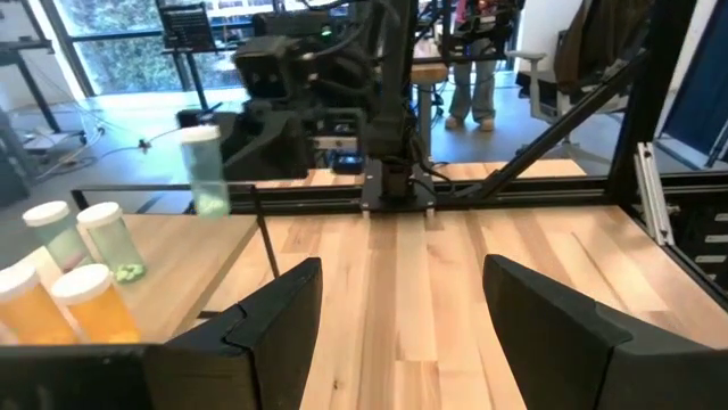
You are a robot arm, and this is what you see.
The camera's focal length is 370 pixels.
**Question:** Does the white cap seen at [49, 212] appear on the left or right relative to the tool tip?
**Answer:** left

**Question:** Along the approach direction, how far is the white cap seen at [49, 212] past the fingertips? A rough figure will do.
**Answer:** 0.17 m

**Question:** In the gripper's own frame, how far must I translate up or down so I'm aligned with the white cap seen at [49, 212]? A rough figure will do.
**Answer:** down: 0.04 m

